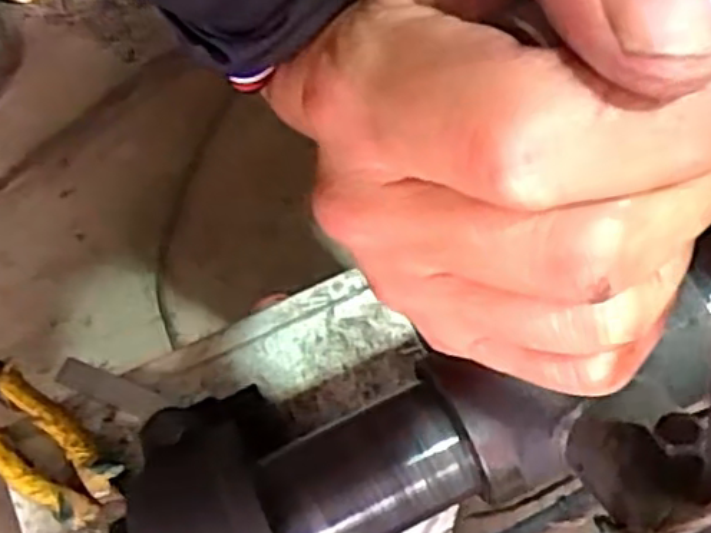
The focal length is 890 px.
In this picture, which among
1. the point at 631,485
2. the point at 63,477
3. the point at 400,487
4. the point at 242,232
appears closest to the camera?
the point at 631,485

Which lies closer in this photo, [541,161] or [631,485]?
[541,161]

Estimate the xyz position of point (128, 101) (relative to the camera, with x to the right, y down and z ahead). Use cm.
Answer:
(-36.6, -26.7, 144.1)

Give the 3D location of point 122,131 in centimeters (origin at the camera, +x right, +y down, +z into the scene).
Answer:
(-37.1, -21.6, 142.4)

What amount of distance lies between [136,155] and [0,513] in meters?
0.57

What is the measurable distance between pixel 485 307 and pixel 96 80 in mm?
1407

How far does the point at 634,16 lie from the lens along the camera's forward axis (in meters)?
0.12

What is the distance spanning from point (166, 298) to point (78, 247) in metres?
0.18

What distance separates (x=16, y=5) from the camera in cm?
153.6

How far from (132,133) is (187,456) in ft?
3.49

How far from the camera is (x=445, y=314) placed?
17.9cm

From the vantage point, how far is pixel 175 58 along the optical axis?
1.46 m

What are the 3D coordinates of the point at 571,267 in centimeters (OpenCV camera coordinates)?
(3.5, 0.0, 14.5)

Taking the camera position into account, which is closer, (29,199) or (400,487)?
(400,487)

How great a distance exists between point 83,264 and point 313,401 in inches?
33.31

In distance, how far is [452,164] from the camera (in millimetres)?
139

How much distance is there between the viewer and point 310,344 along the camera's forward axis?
24.99 inches

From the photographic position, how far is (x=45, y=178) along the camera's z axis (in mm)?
1418

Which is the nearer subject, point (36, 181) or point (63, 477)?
point (63, 477)

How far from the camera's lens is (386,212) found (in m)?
0.16

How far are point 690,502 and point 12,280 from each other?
1174 millimetres

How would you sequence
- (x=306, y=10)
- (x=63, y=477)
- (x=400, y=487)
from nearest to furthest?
1. (x=306, y=10)
2. (x=400, y=487)
3. (x=63, y=477)

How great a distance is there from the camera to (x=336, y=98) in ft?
0.52
